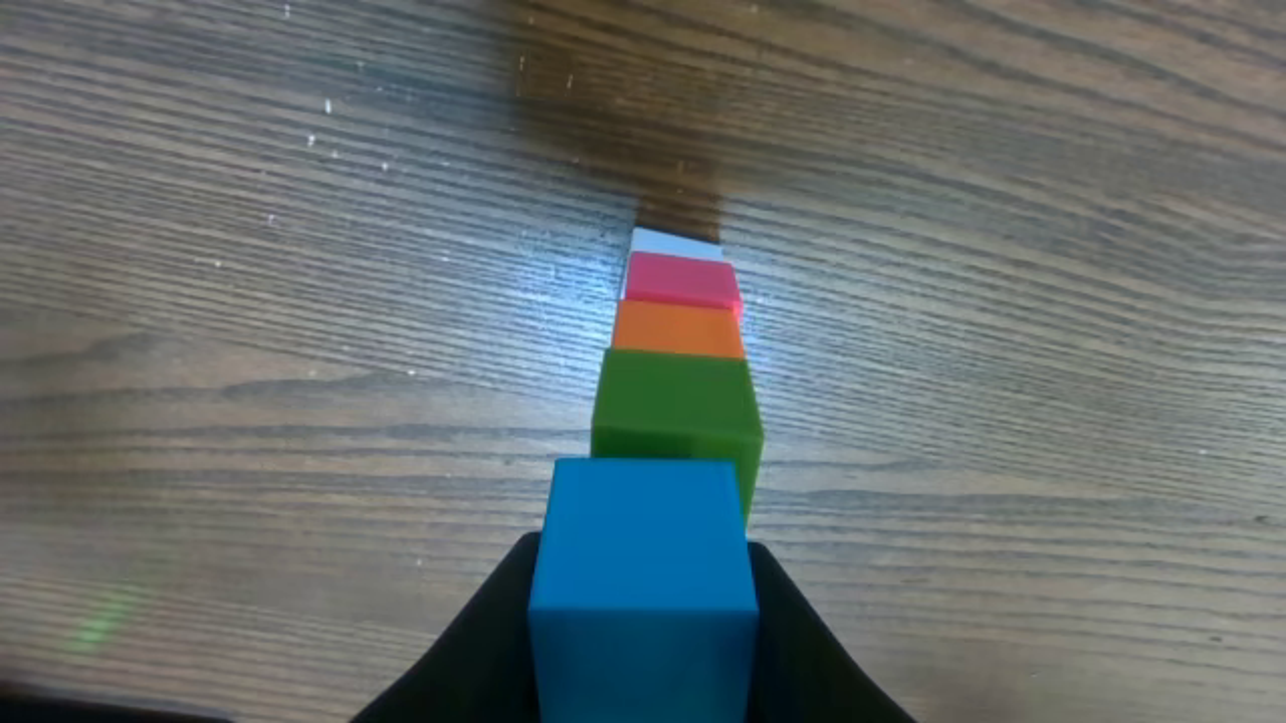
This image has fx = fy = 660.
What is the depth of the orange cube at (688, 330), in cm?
12.9
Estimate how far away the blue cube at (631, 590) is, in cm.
7.5
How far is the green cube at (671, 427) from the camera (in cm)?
10.0
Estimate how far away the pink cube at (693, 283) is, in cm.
14.9
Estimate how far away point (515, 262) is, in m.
0.20
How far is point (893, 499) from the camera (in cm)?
23.2
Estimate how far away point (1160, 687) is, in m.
0.28
